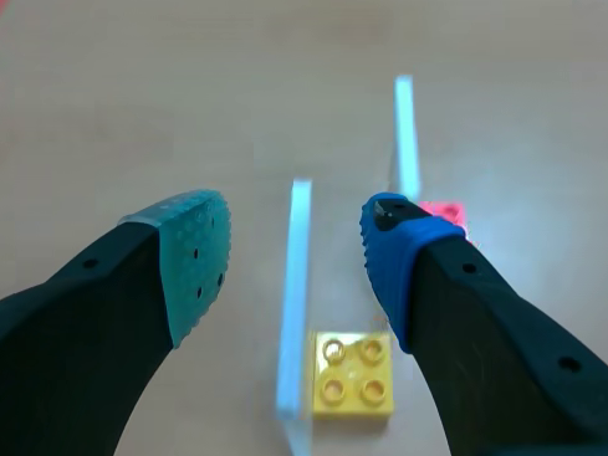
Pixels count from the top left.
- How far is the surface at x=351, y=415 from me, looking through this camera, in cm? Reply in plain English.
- Relative to the camera, the surface at x=351, y=415 sits at a depth of 21.0 centimetres.
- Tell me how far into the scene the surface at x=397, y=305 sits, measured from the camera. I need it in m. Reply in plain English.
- The depth of the surface at x=397, y=305 is 0.091 metres.
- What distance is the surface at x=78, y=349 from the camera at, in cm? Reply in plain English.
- The surface at x=78, y=349 lies at roughly 7.0 centimetres from the camera.
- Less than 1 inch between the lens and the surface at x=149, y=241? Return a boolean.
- False
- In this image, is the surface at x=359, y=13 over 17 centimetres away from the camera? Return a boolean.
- True
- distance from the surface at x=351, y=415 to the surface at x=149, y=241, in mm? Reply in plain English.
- The surface at x=149, y=241 lies at a distance from the surface at x=351, y=415 of about 153 millimetres.
